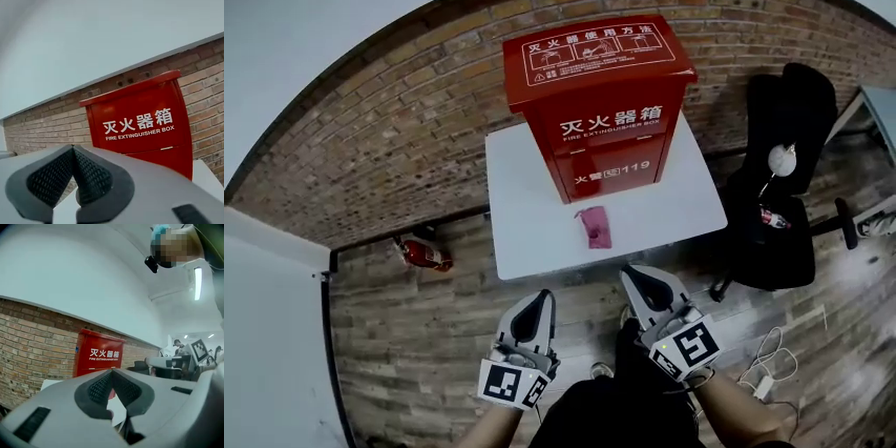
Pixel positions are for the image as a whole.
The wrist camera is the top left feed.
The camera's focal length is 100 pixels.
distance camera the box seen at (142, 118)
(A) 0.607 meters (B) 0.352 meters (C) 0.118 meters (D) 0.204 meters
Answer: (B) 0.352 meters
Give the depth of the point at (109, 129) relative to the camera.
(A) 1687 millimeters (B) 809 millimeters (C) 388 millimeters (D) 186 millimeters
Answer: (C) 388 millimeters
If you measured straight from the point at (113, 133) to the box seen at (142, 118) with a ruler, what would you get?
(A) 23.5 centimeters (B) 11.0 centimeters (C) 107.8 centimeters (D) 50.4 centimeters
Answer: (B) 11.0 centimeters
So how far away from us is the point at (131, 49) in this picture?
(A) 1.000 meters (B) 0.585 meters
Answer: (B) 0.585 meters
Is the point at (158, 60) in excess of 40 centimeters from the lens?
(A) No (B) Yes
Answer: (B) Yes
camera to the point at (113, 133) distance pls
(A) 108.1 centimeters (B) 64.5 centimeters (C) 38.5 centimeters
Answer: (C) 38.5 centimeters
